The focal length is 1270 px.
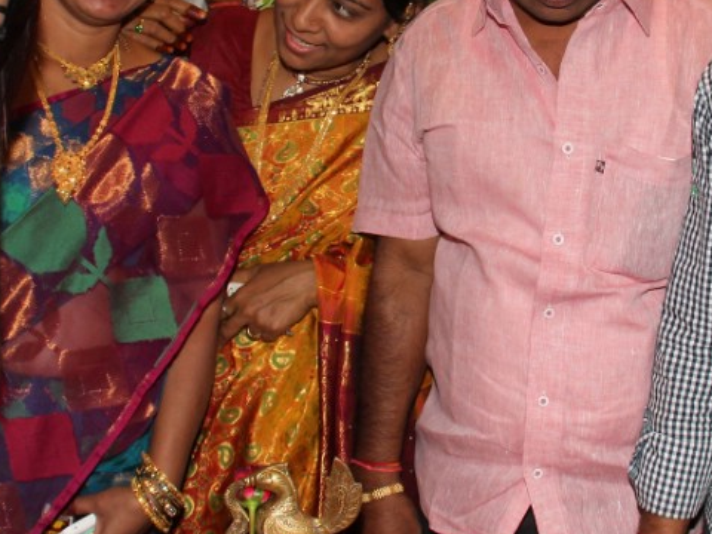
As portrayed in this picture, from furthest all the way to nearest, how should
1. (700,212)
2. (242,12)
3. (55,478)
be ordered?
(242,12) > (55,478) > (700,212)

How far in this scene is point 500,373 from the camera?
188 cm

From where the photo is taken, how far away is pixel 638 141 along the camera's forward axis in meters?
1.82

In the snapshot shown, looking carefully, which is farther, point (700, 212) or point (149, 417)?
point (149, 417)

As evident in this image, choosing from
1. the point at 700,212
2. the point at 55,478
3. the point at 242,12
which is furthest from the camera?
the point at 242,12

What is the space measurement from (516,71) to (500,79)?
0.09 ft

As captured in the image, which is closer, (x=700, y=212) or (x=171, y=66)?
(x=700, y=212)

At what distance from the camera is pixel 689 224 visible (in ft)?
5.55

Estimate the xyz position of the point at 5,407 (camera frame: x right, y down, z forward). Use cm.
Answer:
(-53, 21, 201)

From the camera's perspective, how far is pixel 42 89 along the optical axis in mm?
2075

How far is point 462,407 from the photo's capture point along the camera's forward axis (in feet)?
6.36

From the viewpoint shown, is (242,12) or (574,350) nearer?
(574,350)

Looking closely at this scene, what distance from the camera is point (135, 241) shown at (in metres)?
2.08

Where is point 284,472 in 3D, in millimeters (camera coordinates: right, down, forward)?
(-70, 205, 1305)

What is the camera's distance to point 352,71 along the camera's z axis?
239 cm

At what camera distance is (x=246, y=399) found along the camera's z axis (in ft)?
7.79

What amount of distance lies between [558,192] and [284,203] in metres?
0.69

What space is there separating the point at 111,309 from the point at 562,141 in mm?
761

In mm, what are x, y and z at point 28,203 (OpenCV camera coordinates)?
(-500, -99, 2018)

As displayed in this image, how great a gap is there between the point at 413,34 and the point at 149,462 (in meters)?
0.81

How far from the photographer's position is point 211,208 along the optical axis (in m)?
2.13

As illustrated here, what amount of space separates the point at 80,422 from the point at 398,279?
1.77 ft

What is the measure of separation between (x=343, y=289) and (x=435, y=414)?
0.40 m
